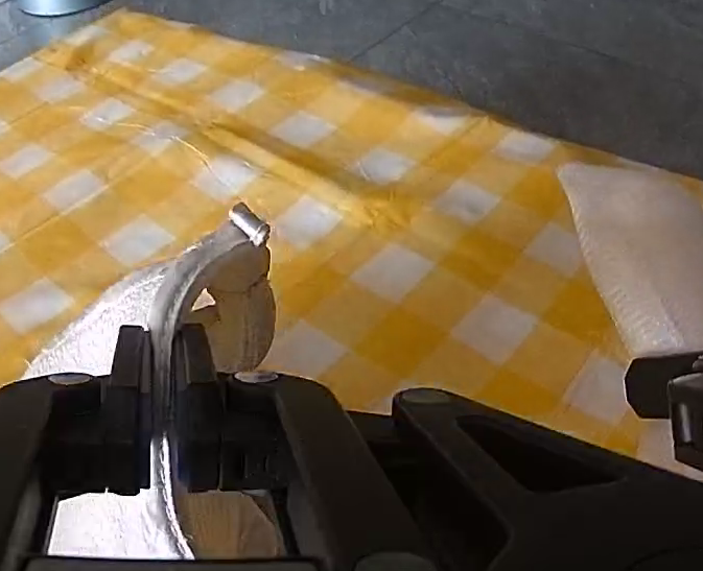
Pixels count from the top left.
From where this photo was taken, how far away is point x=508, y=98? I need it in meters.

1.192 meters

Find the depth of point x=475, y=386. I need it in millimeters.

299 millimeters

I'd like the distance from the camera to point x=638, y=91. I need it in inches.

47.5 inches

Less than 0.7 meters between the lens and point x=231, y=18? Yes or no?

no

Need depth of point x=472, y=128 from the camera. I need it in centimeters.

42.3 centimeters

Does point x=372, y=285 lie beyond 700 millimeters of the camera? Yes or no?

no

